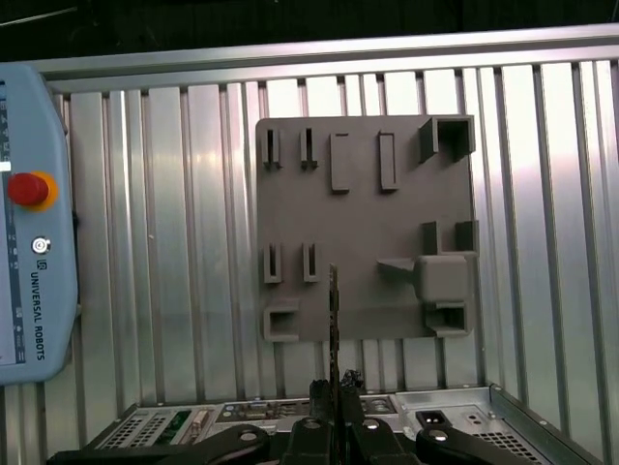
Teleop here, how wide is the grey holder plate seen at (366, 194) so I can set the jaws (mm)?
200 millimetres.

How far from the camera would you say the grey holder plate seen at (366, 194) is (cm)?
37.2 centimetres.

